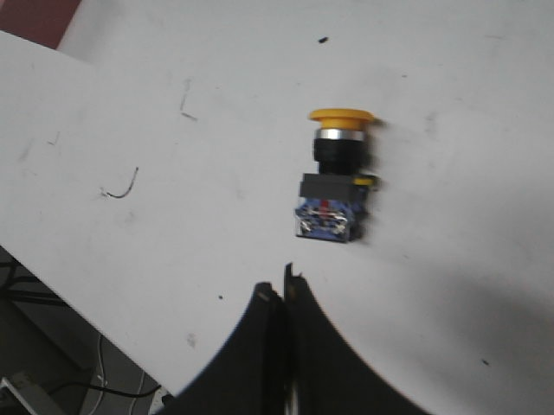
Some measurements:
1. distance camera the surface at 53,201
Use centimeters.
40.6
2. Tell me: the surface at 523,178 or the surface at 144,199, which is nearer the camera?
surface at 523,178
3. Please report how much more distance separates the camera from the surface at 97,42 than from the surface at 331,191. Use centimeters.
14.2
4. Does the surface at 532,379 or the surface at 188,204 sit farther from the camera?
surface at 188,204
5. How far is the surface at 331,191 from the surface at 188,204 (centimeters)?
13.0
